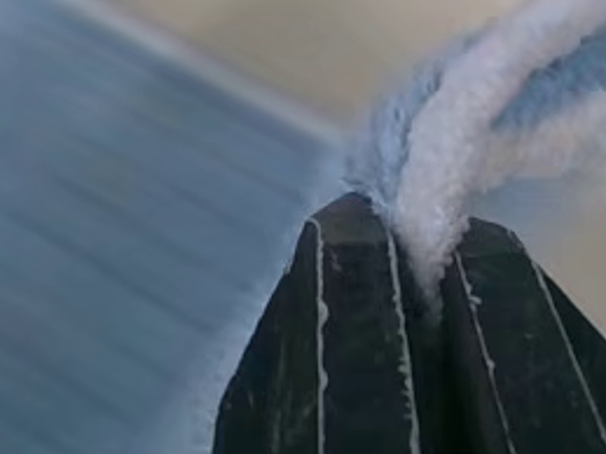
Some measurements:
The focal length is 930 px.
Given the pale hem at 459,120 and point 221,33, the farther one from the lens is point 221,33.
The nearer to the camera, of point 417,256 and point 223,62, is point 417,256.
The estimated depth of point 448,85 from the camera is 9 cm.
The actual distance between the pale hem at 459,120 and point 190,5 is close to 17 cm.
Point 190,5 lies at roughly 24 cm from the camera.
